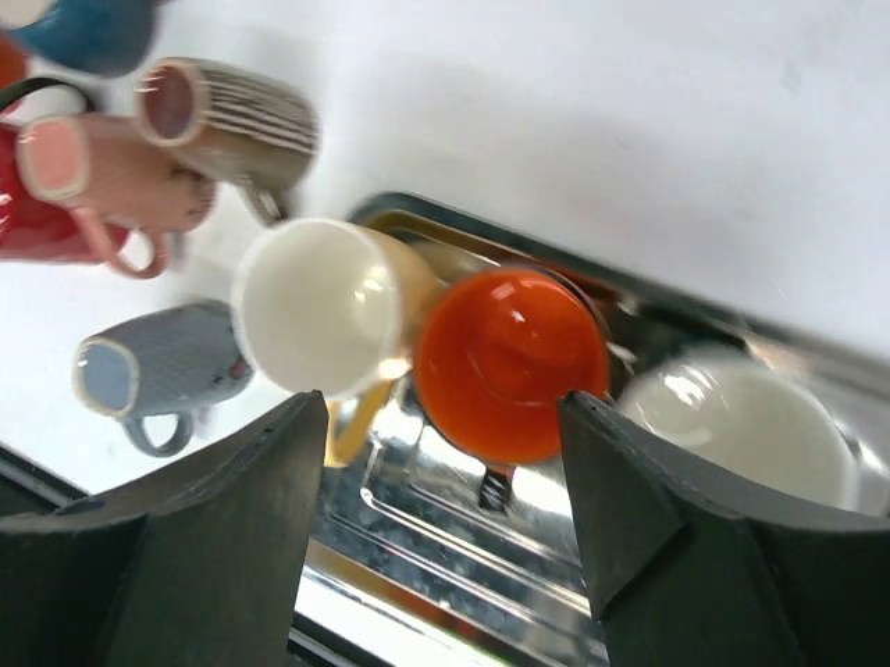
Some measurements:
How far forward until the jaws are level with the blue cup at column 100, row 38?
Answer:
265 mm
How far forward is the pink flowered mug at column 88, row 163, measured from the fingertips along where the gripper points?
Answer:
166 mm
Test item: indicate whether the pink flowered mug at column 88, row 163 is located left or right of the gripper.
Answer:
left
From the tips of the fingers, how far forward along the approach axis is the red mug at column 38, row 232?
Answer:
172 mm
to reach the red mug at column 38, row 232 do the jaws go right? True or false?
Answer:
false
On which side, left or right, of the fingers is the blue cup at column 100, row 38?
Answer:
left
